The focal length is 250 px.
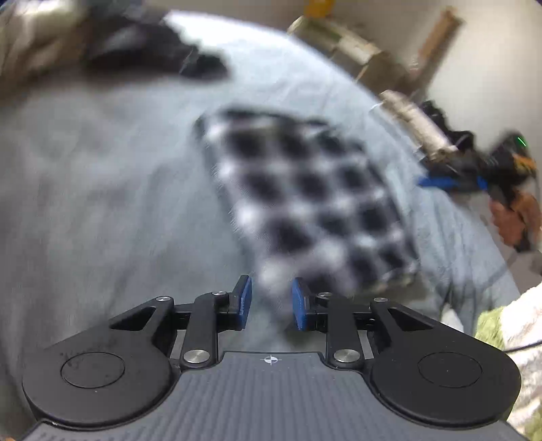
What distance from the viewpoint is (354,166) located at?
309 mm

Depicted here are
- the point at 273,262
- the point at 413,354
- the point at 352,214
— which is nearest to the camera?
the point at 413,354

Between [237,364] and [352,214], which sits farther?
[352,214]

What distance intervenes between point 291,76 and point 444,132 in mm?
1270

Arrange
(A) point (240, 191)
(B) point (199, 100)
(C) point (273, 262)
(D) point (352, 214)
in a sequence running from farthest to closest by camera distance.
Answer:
(B) point (199, 100)
(D) point (352, 214)
(A) point (240, 191)
(C) point (273, 262)

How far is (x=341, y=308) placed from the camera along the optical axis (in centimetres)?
8.8

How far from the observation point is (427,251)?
34.2cm

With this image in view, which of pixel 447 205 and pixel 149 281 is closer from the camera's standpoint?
pixel 149 281

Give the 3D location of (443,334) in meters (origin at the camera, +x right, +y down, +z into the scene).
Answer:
(0.056, 0.037, 0.062)

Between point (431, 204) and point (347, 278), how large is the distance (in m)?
0.364

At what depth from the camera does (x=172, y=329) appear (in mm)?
83

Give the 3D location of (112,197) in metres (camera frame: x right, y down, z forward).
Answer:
(-0.130, -0.020, 0.177)

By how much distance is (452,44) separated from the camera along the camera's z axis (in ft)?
3.449

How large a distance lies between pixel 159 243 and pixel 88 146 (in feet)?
0.442

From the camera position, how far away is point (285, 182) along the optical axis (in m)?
0.254

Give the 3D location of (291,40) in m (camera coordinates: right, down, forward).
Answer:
(0.091, -0.830, 0.937)

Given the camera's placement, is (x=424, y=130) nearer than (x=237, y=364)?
No

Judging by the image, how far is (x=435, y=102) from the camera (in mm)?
1307

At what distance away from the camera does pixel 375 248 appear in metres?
0.251

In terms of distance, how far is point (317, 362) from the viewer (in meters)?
0.062

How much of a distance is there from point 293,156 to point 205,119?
4.37 inches

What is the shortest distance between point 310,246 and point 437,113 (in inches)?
61.83

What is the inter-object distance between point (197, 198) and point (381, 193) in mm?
228
